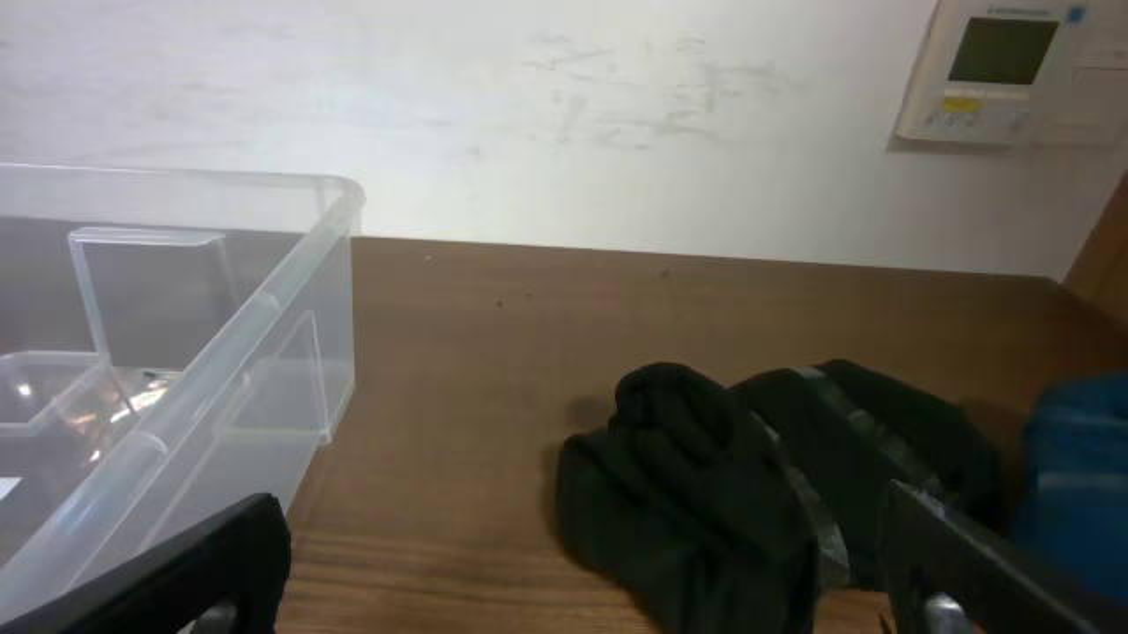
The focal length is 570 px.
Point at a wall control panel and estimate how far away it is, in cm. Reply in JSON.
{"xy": [1005, 73], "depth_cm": 52.4}
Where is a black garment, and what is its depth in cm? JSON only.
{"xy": [758, 485], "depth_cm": 25.7}
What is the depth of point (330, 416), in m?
0.35
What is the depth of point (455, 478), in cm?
32.9
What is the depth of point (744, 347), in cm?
46.9
